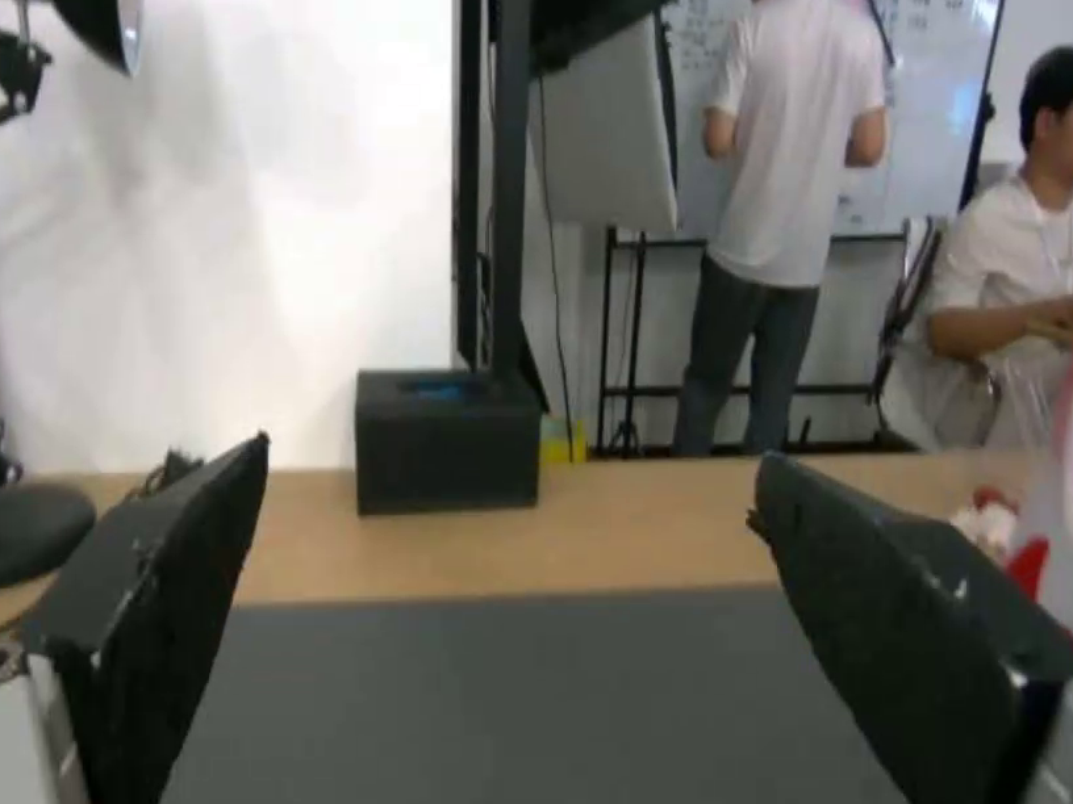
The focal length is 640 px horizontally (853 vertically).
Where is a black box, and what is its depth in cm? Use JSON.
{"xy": [446, 438], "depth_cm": 68.0}
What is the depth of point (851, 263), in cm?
294.1
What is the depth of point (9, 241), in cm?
72.7
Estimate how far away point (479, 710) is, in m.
0.454
